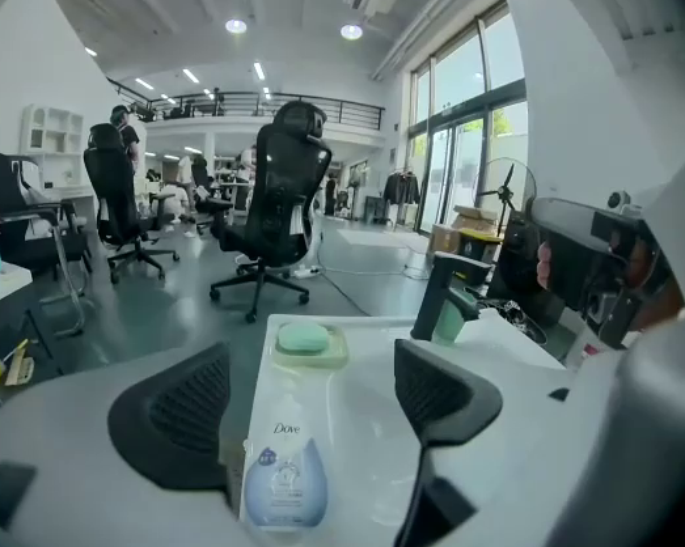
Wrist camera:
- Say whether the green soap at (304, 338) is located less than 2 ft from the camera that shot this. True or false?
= True
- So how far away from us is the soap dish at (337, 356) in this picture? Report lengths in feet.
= 1.0
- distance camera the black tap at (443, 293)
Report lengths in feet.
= 1.2
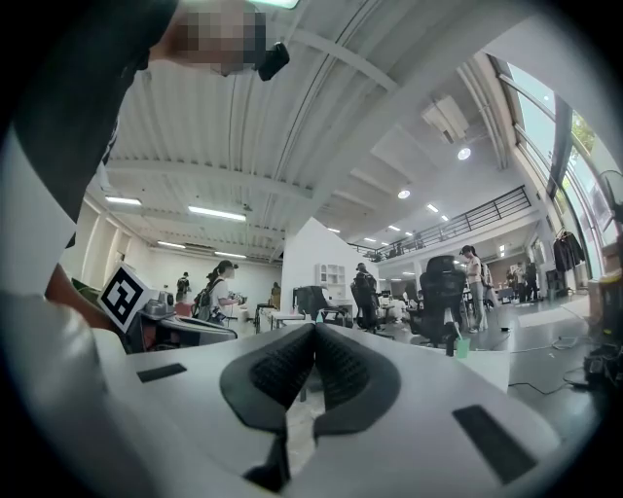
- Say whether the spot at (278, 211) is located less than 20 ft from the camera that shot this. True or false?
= True
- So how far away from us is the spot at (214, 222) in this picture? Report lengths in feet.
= 11.5
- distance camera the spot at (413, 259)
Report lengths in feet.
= 19.1
